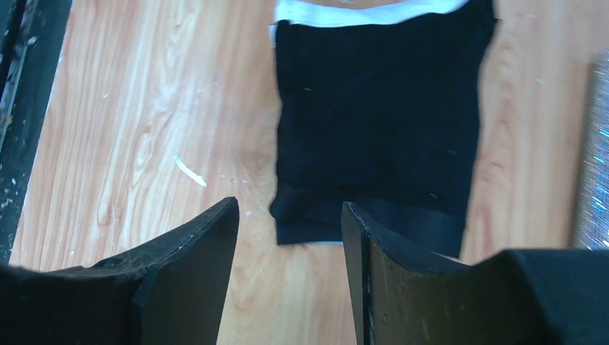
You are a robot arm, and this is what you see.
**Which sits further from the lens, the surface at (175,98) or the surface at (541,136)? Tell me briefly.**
That would be the surface at (541,136).

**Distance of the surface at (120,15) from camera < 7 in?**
no

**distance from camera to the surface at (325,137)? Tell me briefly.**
9.2 in or so.

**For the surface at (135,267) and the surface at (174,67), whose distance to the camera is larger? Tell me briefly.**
The surface at (174,67) is deeper.

